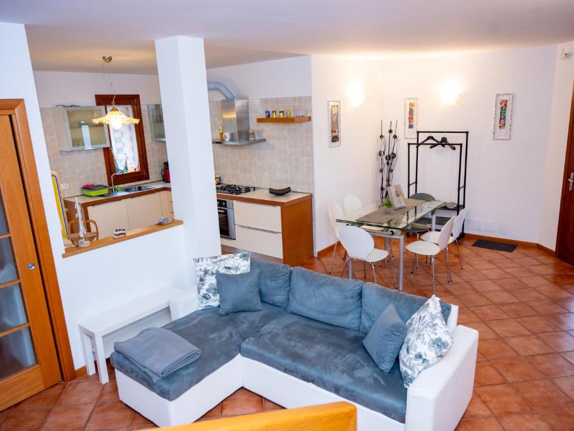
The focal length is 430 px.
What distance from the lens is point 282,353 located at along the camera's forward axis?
118 inches

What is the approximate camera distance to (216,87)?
623 cm

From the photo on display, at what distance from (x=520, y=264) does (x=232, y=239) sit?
388 cm

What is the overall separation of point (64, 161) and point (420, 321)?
17.9ft

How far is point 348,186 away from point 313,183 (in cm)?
89

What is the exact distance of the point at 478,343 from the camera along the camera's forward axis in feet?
12.3

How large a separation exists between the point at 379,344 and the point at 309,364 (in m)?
0.49

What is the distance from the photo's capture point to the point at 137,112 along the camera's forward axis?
6.97m

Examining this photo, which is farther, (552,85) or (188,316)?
(552,85)

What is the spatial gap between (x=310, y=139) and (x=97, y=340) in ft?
11.6

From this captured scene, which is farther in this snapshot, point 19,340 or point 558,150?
point 558,150

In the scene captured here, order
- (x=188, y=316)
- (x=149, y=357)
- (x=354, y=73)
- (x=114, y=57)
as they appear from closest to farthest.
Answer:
1. (x=149, y=357)
2. (x=188, y=316)
3. (x=114, y=57)
4. (x=354, y=73)

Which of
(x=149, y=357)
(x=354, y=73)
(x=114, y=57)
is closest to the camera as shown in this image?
(x=149, y=357)

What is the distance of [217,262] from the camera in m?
3.76

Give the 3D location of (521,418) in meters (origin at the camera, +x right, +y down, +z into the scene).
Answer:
(1.57, 1.36, 2.83)

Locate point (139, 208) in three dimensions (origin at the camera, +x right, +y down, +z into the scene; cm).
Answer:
(-221, -10, 648)

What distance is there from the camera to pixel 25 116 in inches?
123

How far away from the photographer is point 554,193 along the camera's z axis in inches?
220

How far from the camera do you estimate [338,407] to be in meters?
0.64

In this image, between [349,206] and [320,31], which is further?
[349,206]

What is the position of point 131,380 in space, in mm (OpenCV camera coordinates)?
(-1078, 1147, 3011)

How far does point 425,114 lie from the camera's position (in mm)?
6593

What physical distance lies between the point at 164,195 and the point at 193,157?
10.1ft
